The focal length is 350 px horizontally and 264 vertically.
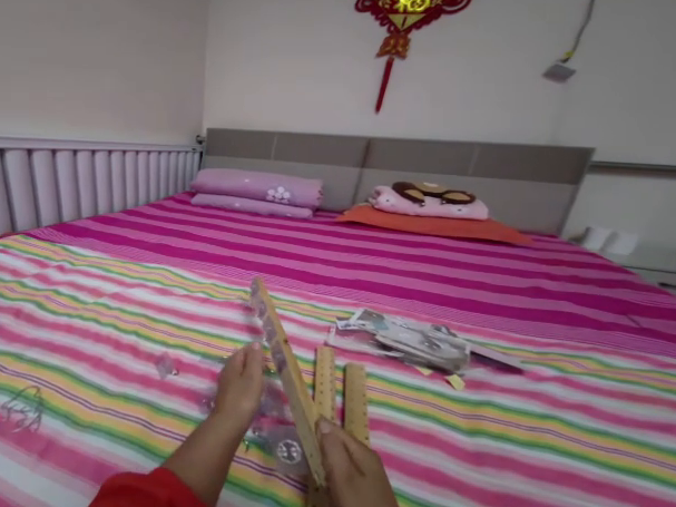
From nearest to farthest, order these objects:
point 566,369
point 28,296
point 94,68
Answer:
1. point 28,296
2. point 566,369
3. point 94,68

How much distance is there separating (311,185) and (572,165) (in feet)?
4.739

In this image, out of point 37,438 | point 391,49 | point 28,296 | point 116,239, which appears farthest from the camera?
point 391,49

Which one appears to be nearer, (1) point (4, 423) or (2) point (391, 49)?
(1) point (4, 423)

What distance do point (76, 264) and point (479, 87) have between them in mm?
2326

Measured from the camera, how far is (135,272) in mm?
829

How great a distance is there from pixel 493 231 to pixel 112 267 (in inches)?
62.88

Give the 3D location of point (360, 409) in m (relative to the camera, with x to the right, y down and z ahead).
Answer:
(0.024, 0.291, 0.558)

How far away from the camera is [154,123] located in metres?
1.646

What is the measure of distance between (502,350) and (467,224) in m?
1.110

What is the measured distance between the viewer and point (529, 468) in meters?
0.563

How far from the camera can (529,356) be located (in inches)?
33.19

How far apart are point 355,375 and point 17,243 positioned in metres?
1.002

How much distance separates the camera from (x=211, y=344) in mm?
628

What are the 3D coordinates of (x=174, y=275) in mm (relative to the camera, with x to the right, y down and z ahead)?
(-429, 81, 865)

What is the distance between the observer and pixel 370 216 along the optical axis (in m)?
1.782

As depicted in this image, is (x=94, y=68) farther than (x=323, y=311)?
Yes

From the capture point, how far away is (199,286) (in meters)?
0.842

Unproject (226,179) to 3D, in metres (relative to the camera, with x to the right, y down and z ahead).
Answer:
(-0.572, -0.514, 1.746)

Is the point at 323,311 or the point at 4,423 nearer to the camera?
the point at 4,423

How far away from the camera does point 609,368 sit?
2.877 feet

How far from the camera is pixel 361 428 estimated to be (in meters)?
0.532

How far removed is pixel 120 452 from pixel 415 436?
39.3 centimetres
